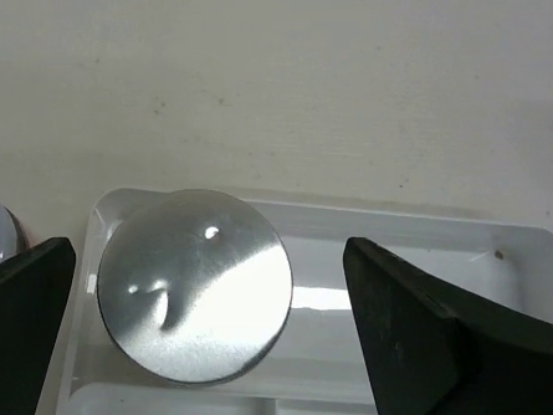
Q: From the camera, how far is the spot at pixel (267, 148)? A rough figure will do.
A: 329 millimetres or so.
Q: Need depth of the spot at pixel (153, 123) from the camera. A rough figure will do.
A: 319 millimetres from the camera.
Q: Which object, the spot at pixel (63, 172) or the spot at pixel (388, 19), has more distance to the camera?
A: That's the spot at pixel (388, 19).
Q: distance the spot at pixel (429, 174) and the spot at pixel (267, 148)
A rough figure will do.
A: Around 112 millimetres, point to point.
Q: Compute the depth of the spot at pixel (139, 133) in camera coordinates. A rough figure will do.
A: I'd estimate 315 millimetres.
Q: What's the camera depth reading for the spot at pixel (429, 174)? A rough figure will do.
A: Approximately 344 millimetres.
